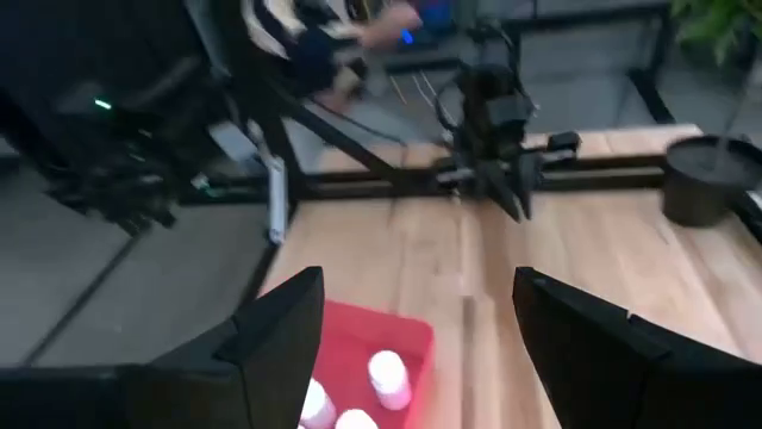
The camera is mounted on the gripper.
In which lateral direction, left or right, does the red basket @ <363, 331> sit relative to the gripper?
Left
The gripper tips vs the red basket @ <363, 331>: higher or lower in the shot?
Higher
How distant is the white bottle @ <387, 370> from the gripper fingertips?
About 338 millimeters
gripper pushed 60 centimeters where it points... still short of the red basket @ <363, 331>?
No
